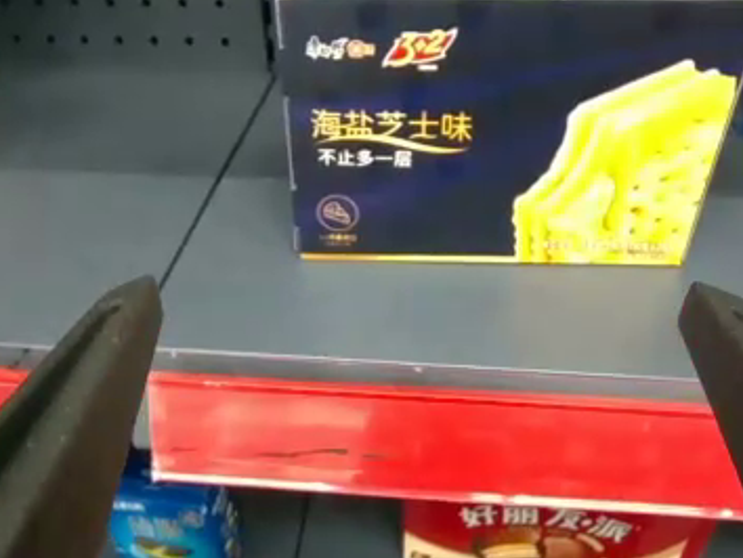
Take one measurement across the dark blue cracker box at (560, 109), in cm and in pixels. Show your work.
True size ≈ 17.2 cm
Endpoints: (284, 103), (733, 114)
Apparent size = √((733 - 284)² + (114 - 103)²) = 449 px
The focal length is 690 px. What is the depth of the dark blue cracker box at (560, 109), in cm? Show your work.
Depth = focal length × true size / apparent size = 690 × 17.2 / 449 = 26.4 cm
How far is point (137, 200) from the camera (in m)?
0.347
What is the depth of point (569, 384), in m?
0.250
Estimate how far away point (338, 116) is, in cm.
26.9
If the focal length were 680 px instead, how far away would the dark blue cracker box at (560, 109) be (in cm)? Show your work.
Depth = focal length × true size / apparent size = 680 × 17.2 / 449 = 26.0 cm
